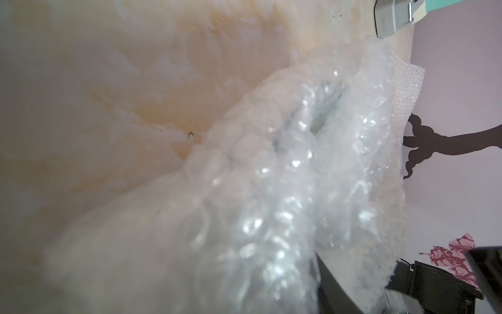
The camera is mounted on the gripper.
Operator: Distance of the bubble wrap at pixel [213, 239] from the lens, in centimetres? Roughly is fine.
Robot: 6
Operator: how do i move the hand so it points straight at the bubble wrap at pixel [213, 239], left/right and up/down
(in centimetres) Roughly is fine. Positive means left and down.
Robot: [1, -4]
